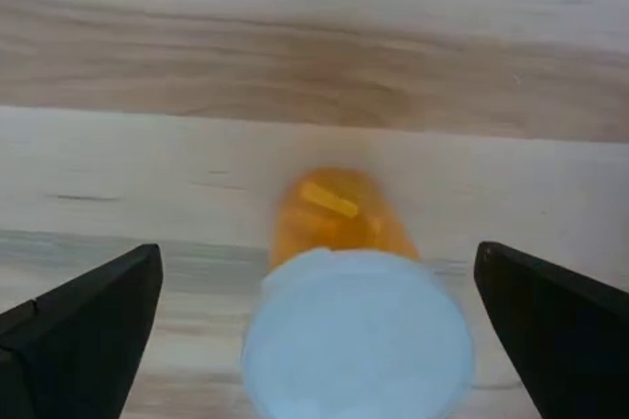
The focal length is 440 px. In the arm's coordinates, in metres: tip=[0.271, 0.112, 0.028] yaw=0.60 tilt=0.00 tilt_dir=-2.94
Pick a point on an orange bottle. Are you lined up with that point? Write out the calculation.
Orange bottle: pixel (348, 306)
Going straight down, the gripper lands at: (318, 264)
Gap right in the picture ~ 0.004 m
Gap up in the picture ~ 0.004 m
Picture right, in the arm's axes = (cos(yaw), sin(yaw)) = (cos(0.60), sin(0.60)) = (0.825, 0.565)
Picture up, in the arm's axes = (-sin(yaw), cos(yaw)) = (-0.565, 0.825)
Move = gap right * picture right + gap up * picture up = 0.004 * (0.825, 0.565) + 0.004 * (-0.565, 0.825) = (0.001, 0.006) m
Target = tip + move = (0.271, 0.112) + (0.001, 0.006) = (0.272, 0.118) m
Distance to move = sqrt(0.001**2 + 0.006**2) = 0.006 m
Lined up (within 0.02 m)? 0.006 < 0.02, so yes
